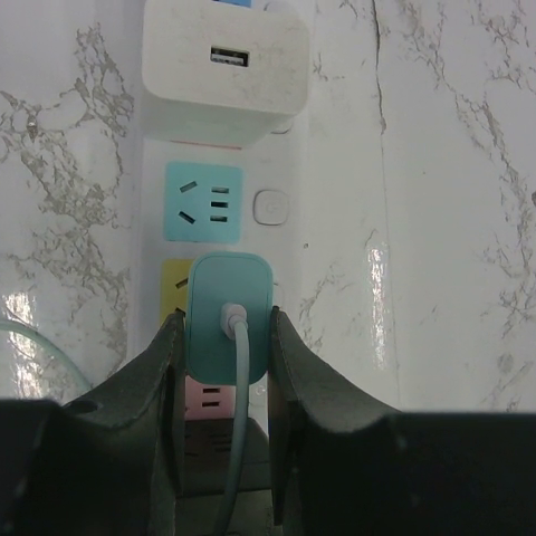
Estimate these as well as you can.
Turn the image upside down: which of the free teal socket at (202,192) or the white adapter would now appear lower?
the white adapter

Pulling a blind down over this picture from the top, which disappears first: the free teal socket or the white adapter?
the white adapter

